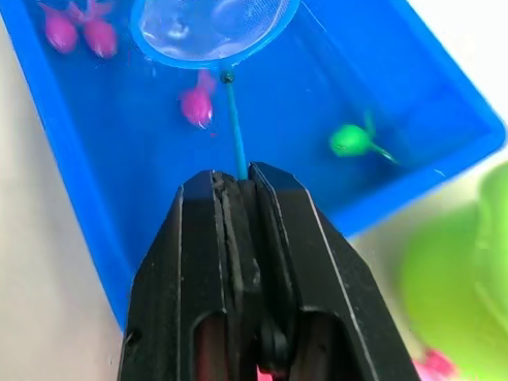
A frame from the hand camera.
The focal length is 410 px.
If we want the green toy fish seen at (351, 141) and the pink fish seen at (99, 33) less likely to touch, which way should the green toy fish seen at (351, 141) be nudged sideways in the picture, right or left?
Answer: Right.
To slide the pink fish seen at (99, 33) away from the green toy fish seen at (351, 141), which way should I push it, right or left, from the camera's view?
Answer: Left.
